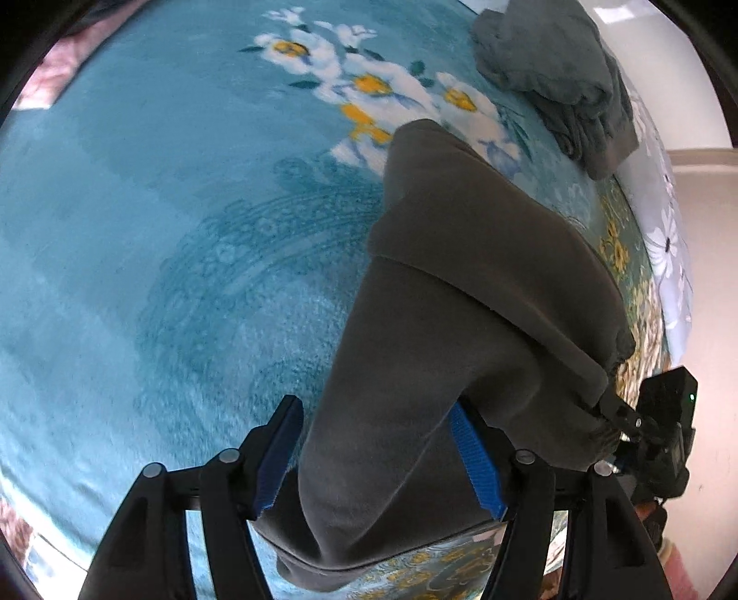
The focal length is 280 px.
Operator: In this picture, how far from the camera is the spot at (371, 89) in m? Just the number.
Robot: 0.162
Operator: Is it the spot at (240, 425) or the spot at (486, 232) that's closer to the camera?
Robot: spot at (486, 232)
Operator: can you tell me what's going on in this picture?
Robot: a gripper with blue-padded fingers is over a dark grey garment or cloth lying on a teal blanket with white and yellow flowers, and another gripper is at the cloth's right edge.
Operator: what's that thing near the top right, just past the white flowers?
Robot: it's a crumpled piece of dark grey cloth.
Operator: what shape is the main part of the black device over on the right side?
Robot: boxy, roughly rectangular
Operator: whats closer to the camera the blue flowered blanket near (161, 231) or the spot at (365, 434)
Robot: spot at (365, 434)
